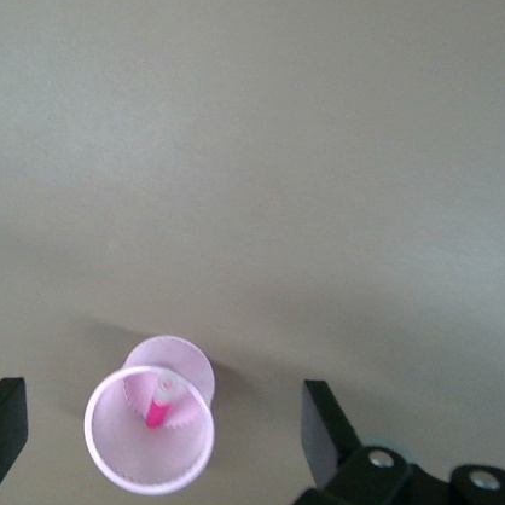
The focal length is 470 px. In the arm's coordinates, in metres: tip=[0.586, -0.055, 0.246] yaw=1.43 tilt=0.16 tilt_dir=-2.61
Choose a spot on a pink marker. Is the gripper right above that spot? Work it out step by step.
Pink marker: pixel (168, 388)
Going straight down, the gripper lands at: (212, 313)
Offset right in the image ≈ -0.024 m
Offset up in the image ≈ -0.039 m
Image right, in the arm's axes = (cos(yaw), sin(yaw)) = (cos(1.43), sin(1.43)) = (0.140, 0.990)
Image up, in the arm's axes = (-sin(yaw), cos(yaw)) = (-0.990, 0.140)
Move = offset right · image right + offset up · image up = -0.024 · (0.140, 0.990) + (-0.039) · (-0.990, 0.140) = (0.035, -0.029) m
Target = tip + move = (0.586, -0.055) + (0.035, -0.029) = (0.621, -0.084) m
Length of the move = √(0.035² + (-0.029)²) = 0.045 m
Lined up (within 0.02 m)? 0.045 ≥ 0.02, so no
